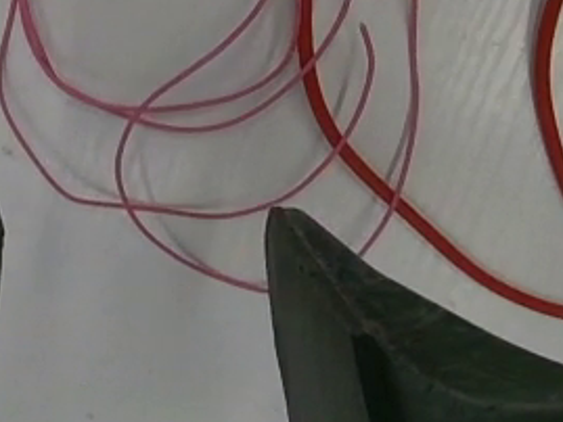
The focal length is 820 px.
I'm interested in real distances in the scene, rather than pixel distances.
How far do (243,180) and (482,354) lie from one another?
0.366 feet

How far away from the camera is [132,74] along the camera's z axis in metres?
0.180

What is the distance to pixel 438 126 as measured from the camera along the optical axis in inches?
7.29

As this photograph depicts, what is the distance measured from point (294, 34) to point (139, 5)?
0.034 meters

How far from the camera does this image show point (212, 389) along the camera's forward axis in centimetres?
21.6

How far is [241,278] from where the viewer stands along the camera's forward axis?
7.95 inches

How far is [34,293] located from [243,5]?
9.1 centimetres

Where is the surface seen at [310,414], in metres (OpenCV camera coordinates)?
(0.004, 0.027, 0.115)

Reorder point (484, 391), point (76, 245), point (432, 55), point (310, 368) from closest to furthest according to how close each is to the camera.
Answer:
point (484, 391)
point (310, 368)
point (432, 55)
point (76, 245)

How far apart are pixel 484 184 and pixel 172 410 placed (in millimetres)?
98

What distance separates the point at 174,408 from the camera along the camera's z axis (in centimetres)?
21.9

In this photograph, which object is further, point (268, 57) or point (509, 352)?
point (268, 57)

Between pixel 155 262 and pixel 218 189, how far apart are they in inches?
0.99

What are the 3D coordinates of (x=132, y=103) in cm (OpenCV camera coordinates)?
(-3.4, -2.4, 18.3)

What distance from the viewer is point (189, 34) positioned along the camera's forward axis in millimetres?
176

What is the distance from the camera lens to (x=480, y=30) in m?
0.176

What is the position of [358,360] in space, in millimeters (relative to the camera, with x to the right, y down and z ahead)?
(7, 15, 86)

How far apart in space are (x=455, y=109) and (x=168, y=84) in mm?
63

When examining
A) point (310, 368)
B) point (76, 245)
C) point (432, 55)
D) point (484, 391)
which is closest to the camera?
point (484, 391)

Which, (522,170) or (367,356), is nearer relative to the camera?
(367,356)

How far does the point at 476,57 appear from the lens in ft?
0.586

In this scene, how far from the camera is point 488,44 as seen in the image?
0.177 meters
